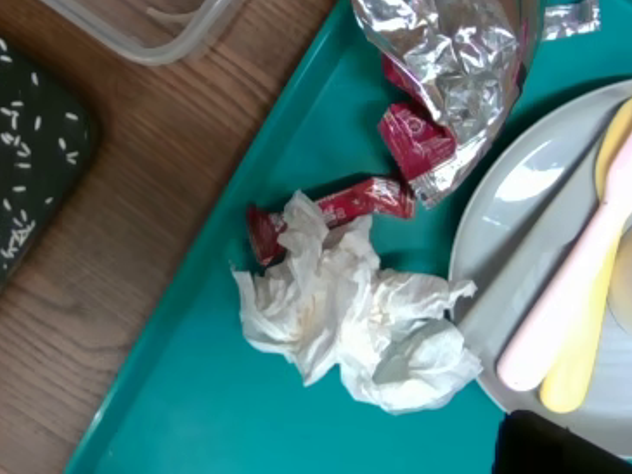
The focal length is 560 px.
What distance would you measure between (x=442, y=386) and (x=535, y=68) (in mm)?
157

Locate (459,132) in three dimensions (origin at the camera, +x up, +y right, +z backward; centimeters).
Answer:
(4.4, 5.9, -24.9)

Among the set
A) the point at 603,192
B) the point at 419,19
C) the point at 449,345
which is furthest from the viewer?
the point at 603,192

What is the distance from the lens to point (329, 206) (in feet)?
0.911

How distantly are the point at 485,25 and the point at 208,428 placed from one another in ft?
0.812

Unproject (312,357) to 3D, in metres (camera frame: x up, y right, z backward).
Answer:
(-0.055, -0.002, -0.260)

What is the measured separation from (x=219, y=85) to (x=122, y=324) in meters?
0.141

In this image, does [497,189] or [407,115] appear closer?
[407,115]

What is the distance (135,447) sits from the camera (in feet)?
1.037

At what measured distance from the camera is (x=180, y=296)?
0.290 metres

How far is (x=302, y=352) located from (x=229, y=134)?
0.378 feet

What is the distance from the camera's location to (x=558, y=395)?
306mm

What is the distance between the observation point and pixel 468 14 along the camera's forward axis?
0.249 meters

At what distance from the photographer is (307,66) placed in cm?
26.6

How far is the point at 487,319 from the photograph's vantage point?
0.296 meters

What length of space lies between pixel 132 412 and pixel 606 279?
259mm

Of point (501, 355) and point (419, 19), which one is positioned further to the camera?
point (501, 355)

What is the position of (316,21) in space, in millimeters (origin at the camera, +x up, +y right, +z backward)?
(106, -1, -279)

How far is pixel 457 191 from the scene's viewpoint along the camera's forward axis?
29.4 centimetres

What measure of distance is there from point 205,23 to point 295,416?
0.217 meters

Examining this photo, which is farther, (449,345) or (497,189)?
(497,189)

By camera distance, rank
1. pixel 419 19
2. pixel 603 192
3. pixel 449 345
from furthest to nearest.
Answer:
pixel 603 192 → pixel 449 345 → pixel 419 19

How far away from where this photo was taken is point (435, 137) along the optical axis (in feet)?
0.832
